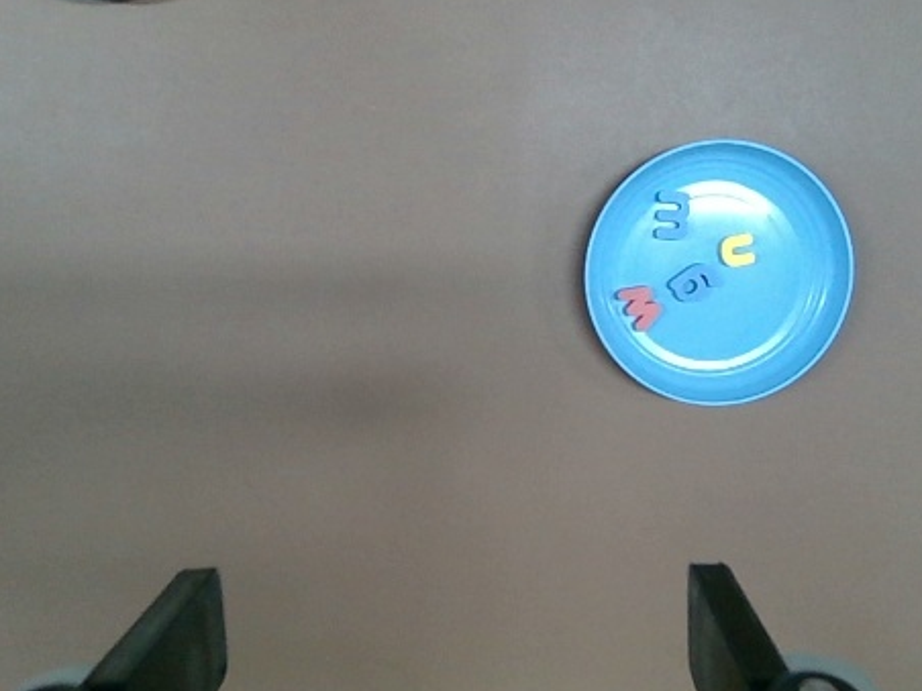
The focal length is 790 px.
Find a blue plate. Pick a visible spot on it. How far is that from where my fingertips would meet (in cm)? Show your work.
Where the fingertips would meet: pixel (458, 577), depth ~ 16.4 cm
Blue plate: pixel (721, 257), depth ~ 59.8 cm
Forward = object depth - fingertip depth = 59.8 - 16.4 = 43.4 cm
Right of the fingertips ~ 17.1 cm
Down from the fingertips ~ -8.5 cm
Distance = sqrt(forward**2 + right**2 + down**2) = sqrt(43.4**2 + 17.1**2 + (-8.5)**2) = 47.4 cm
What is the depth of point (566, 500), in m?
0.635
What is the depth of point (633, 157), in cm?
59.3
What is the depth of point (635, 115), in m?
0.589
